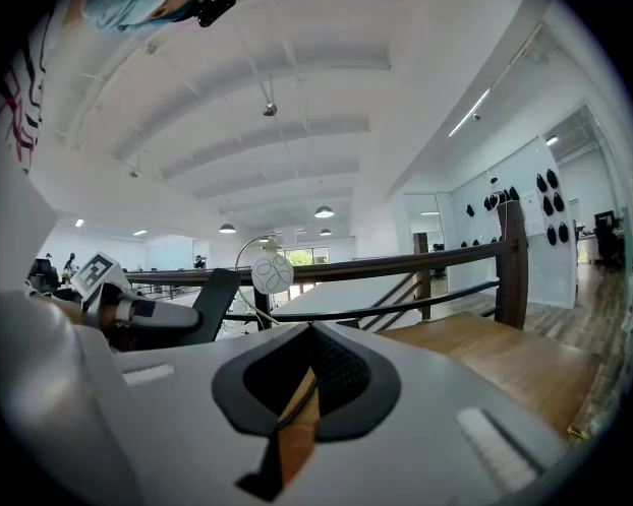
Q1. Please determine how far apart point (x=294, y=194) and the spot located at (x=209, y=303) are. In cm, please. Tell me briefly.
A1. About 609 centimetres apart.

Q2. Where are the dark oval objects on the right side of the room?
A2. On the white wall or panel

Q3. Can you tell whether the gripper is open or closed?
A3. It isn't clear from this photo whether the gripper is open or closed.

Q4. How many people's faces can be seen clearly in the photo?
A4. No faces can be seen clearly in the photo.

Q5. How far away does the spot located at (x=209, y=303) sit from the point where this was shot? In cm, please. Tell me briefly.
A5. Around 17 centimetres.

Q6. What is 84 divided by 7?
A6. 84 divided by 7 is 12.

